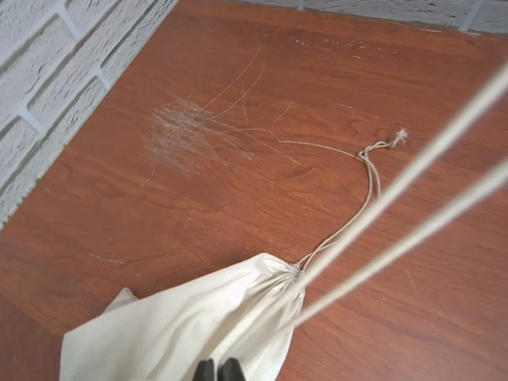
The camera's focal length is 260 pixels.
Current distance from fingertips to the soft cream cloth soil bag seen at x=195, y=335, in centimeters?
My estimate: 15.3 centimeters.
